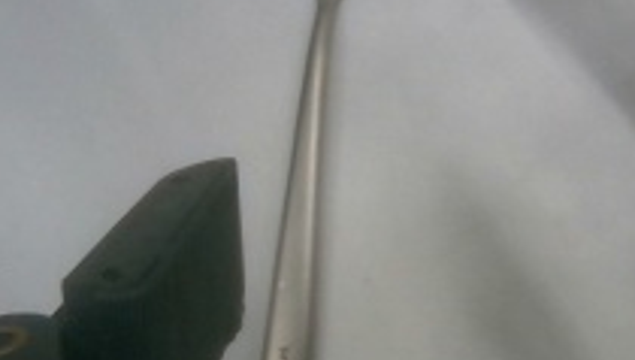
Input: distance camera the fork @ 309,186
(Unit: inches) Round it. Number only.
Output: 7
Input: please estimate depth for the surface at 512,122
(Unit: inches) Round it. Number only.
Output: 6
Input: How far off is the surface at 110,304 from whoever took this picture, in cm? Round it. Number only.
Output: 7
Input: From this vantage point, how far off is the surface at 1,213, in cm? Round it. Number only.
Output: 18
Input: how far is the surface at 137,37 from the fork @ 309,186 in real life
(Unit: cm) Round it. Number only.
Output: 7
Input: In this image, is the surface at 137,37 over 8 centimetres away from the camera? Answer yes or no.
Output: Yes.
